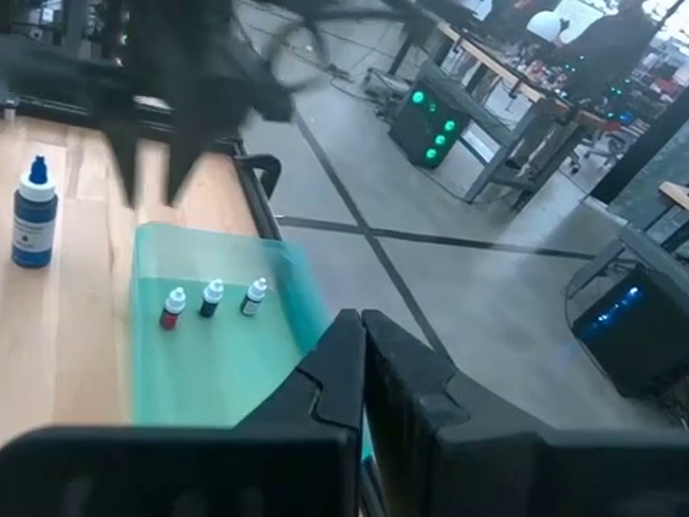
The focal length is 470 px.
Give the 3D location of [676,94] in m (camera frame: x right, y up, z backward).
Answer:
(2.844, 1.413, -4.212)

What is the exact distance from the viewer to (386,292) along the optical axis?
7.453 feet

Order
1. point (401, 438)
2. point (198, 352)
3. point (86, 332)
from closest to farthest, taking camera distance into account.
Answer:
1. point (401, 438)
2. point (86, 332)
3. point (198, 352)

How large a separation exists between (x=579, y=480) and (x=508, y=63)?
12.958 ft

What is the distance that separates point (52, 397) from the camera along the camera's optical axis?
0.349 m

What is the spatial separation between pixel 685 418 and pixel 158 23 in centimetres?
317.8

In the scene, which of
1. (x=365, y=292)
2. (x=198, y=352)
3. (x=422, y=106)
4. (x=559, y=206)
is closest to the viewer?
(x=198, y=352)

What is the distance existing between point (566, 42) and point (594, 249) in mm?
1692

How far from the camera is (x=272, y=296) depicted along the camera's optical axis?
0.551m

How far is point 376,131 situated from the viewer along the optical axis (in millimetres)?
3976

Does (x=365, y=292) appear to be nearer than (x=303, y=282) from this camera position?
No

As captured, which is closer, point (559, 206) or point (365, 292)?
point (365, 292)

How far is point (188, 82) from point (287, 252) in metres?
0.289

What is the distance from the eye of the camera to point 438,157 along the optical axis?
12.625 ft

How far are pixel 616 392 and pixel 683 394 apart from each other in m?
0.542

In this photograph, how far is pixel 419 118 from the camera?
150.54 inches

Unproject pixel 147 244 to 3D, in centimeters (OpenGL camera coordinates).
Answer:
(-19.8, 1.4, -45.1)

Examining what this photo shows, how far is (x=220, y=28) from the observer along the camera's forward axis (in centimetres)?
25.8

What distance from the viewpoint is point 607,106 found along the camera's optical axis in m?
3.699

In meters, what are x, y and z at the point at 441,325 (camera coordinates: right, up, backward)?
(0.457, -0.318, -2.270)

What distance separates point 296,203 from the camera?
8.270 feet

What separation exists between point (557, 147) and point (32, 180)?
4039 mm

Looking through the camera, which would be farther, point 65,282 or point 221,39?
point 65,282
